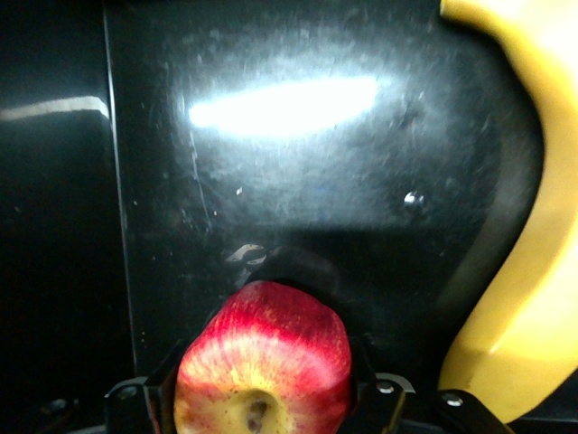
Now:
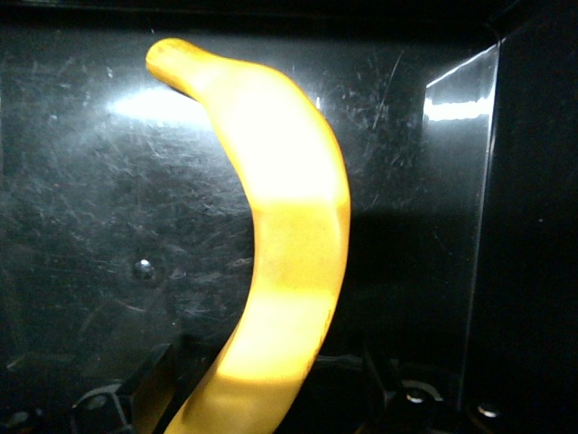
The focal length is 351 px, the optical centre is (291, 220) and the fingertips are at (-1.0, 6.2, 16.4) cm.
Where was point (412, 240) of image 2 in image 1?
out of view
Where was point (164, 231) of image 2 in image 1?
[437, 163]
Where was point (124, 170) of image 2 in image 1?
[403, 106]
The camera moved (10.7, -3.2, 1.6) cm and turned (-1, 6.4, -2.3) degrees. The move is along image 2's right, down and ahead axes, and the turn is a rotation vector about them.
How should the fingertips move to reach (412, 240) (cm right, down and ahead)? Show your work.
In image 1: out of view, so can't triangulate
Depth ≈ 15.3 cm
Right of the camera = (x - centre x) · depth / focal length = (412 - 291) · 15.3 / 351 = 5.3 cm
Down from the camera = (y - centre y) · depth / focal length = (240 - 220) · 15.3 / 351 = 0.9 cm
From the fingertips = (right, down, depth) - fingertips = (5.3, 0.9, 15.3) - (-1.0, 6.2, 16.4) = (6.3, -5.3, -1.1) cm
Between the fingers? no
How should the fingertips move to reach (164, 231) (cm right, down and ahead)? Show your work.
In image 1: (437, 163)
Lens distortion: small
With the camera's turn undone = (437, 163) rotated by (1, -6.4, 2.3) degrees = (395, 164)
Disparity in x = 395 - 164 = 231 px
Pixels from centre = 395 - 291 = 104 px
Depth = (focal length · move right - pixels from centre · move ahead) / disparity = (351 · 10.7 - 104 · 1.6) / 231 = (3755.7 - 166.4) / 231 = 3589.3 / 231 = 15.5 cm
Right of the camera = (x - centre x) · depth / focal length = (164 - 291) · 15.5 / 351 = -5.6 cm
Down from the camera = (y - centre y) · depth / focal length = (231 - 220) · 15.5 / 351 = 0.5 cm
From the fingertips = (right, down, depth) - fingertips = (-5.6, 0.5, 15.5) - (-1.0, 6.2, 16.4) = (-4.6, -5.7, -0.9) cm
Between the fingers? no
